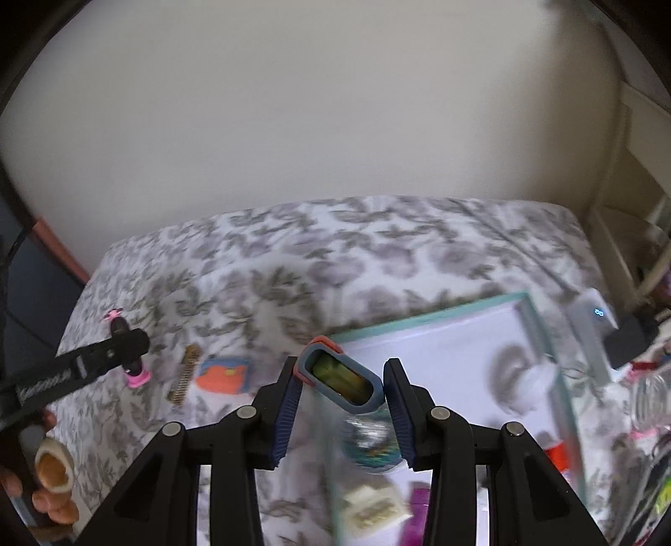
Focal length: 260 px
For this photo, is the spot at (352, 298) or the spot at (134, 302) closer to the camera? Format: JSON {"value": "spot at (352, 298)"}
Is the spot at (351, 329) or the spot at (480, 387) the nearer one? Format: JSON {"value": "spot at (480, 387)"}
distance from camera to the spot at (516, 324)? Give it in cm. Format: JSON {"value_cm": 23.4}
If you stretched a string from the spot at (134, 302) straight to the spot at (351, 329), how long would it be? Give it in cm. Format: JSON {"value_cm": 45.2}
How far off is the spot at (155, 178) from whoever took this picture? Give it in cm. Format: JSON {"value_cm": 43.1}
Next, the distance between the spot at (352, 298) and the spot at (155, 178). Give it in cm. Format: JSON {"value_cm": 52.9}
